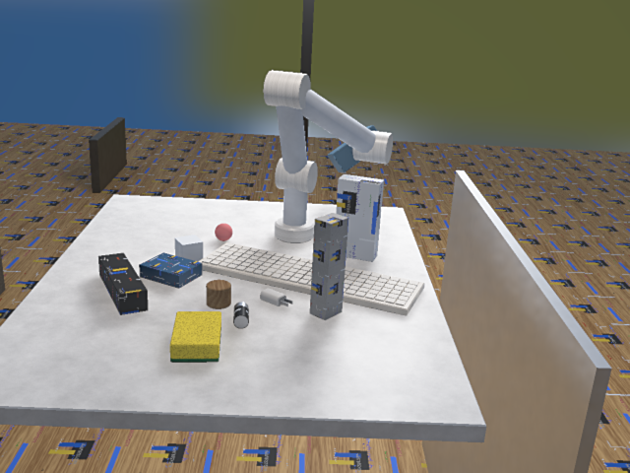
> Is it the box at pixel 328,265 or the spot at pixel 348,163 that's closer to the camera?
the box at pixel 328,265
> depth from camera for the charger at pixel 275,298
1.26 m
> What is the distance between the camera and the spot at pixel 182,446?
2.04 m
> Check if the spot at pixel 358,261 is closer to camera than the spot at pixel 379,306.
no
